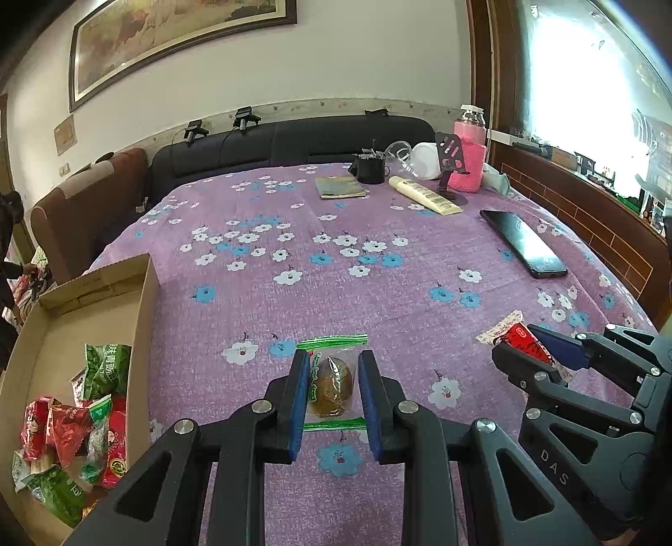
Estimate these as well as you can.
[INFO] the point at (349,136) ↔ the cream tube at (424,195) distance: 113.8 centimetres
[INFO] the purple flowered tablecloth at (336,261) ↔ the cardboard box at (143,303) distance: 19.4 centimetres
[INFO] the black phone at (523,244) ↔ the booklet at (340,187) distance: 31.9 centimetres
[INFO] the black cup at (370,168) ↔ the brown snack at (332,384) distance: 45.9 centimetres
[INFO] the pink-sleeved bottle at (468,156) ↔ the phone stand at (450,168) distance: 6.6 centimetres
